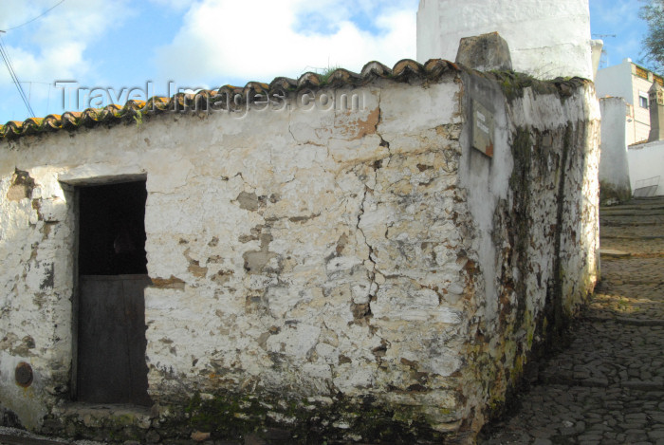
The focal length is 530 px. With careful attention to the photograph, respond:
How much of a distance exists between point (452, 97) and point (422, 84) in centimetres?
22

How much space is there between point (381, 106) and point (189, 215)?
1745 millimetres

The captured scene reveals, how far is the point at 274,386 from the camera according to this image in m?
3.85

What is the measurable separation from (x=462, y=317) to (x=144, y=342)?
2.84 metres

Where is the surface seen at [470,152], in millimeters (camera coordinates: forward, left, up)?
(3582, -947, 478)

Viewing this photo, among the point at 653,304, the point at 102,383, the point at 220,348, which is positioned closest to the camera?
the point at 220,348

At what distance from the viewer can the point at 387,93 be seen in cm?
361

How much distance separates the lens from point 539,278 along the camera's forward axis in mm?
4883

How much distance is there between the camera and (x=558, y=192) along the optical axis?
217 inches

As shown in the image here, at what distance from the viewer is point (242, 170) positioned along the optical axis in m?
4.02

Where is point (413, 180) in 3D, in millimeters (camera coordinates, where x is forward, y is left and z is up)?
(3504, -541, 278)

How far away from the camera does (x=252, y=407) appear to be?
389 centimetres

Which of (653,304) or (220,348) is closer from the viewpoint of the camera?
(220,348)

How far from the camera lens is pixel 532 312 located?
470cm

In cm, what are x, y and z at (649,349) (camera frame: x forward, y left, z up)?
(502, -303, -121)

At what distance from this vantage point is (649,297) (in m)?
6.51

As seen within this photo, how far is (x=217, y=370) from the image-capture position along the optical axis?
4.04 m

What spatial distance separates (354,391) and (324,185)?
4.73ft

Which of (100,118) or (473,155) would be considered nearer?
(473,155)

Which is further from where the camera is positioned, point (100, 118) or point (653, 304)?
point (653, 304)

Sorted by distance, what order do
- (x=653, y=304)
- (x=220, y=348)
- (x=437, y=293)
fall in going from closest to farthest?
(x=437, y=293), (x=220, y=348), (x=653, y=304)

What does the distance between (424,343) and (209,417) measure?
70.7 inches

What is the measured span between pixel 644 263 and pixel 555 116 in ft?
13.8
